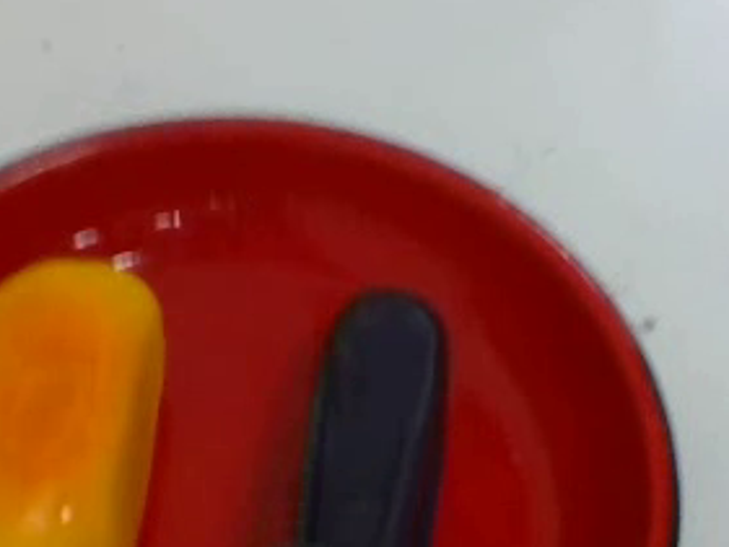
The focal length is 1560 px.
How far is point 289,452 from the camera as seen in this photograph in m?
0.47

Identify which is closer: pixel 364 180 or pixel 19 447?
pixel 19 447

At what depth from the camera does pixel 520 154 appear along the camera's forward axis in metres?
0.55

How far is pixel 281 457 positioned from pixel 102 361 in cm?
7.2

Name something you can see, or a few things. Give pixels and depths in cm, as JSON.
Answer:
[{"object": "yellow-orange mango", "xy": [35, 457], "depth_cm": 40.4}, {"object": "glossy purple eggplant", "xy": [374, 457], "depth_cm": 41.5}]

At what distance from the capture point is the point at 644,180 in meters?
0.55

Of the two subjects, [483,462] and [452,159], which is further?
[452,159]

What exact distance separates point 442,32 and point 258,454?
0.641ft

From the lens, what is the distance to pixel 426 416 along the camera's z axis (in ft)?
1.41

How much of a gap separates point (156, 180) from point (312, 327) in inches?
2.69

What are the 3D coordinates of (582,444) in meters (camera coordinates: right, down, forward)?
(0.065, 0.051, 0.462)

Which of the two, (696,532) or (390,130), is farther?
(390,130)

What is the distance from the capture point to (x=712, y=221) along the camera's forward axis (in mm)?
542

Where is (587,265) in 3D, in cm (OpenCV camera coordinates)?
(7.5, -0.3, 52.6)

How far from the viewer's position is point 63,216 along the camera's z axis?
0.50 metres

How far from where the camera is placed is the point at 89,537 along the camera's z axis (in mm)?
401

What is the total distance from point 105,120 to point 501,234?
15.0 cm

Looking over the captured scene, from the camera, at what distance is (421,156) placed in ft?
1.65
